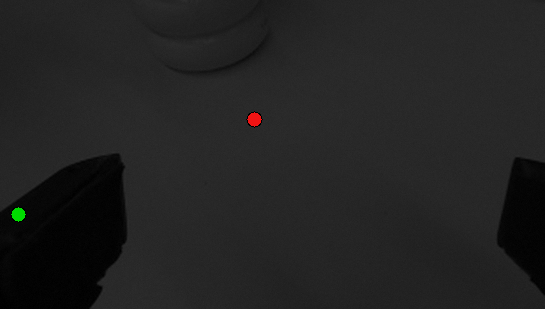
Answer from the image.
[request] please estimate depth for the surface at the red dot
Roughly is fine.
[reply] It's about 0.26 m away.
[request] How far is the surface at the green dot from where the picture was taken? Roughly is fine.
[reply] The surface at the green dot sits about 0.06 m away.
